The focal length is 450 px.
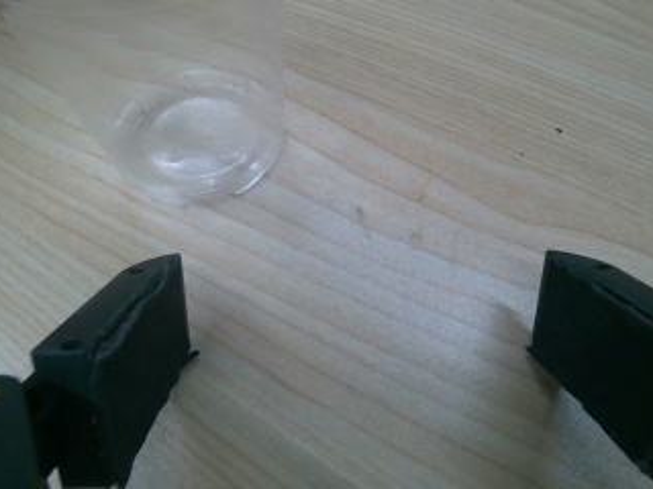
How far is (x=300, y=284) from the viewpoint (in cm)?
10.9

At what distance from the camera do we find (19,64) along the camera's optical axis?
0.483 feet

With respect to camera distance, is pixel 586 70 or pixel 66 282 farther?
pixel 586 70

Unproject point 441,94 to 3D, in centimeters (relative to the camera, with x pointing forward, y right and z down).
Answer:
(14.1, 3.7, -4.8)

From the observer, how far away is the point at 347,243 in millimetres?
115

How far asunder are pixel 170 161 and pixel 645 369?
0.108m

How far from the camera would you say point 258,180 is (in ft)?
0.408

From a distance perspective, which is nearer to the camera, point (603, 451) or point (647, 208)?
point (603, 451)

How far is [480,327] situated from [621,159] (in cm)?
7.0

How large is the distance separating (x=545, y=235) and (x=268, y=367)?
0.257ft

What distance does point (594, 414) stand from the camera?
0.073 meters

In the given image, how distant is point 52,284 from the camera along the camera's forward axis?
0.109 metres

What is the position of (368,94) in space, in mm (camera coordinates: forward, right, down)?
(141, 13, -48)

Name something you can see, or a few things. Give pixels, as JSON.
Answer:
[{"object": "plastic cup", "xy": [186, 102]}]

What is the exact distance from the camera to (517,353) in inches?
3.98

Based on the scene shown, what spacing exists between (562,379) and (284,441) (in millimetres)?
57

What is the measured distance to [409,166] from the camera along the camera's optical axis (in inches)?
5.00

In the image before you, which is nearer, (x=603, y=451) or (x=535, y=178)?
(x=603, y=451)
